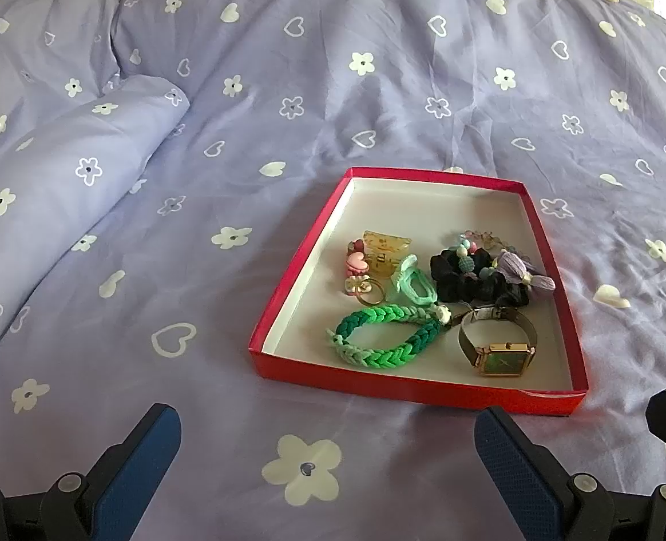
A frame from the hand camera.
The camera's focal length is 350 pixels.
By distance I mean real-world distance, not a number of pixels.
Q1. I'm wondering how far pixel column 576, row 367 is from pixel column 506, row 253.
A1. 10.3 centimeters.

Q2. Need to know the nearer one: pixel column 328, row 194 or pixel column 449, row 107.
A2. Pixel column 328, row 194.

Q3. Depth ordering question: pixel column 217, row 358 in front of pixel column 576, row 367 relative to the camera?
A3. Nope.

